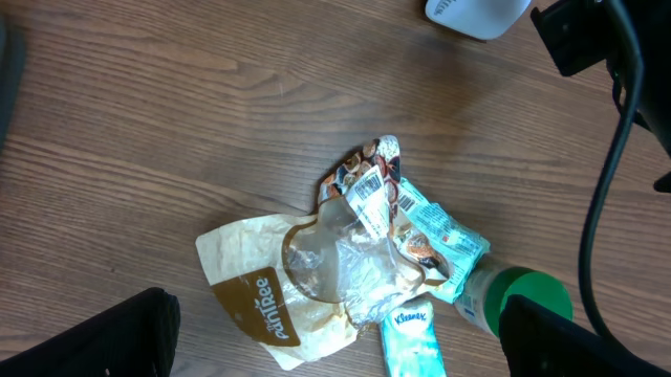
The z-distance from the camera to the point at (321, 106) is 34.1 cm.
Between the point at (251, 332) and the point at (419, 52), the greater distance from the camera belongs to the point at (419, 52).
The point at (321, 106) and the point at (539, 51) are 26.2 cm apart.
The straight-line distance between the point at (419, 52) and the point at (374, 151) is 13.6 cm.
The camera is separated from the point at (374, 151) by 30.7 cm.
Measured from the camera, the point at (539, 51) sits behind the point at (436, 282) by 7.3 cm.
